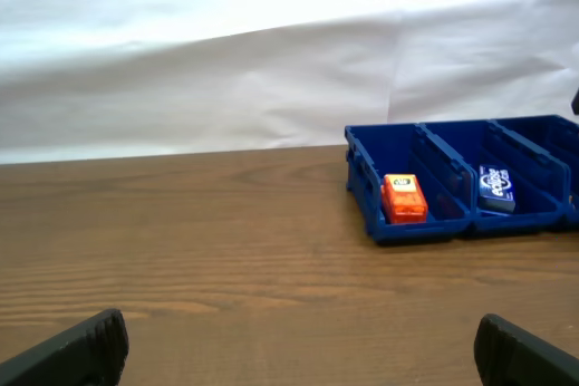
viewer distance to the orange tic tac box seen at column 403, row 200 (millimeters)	384
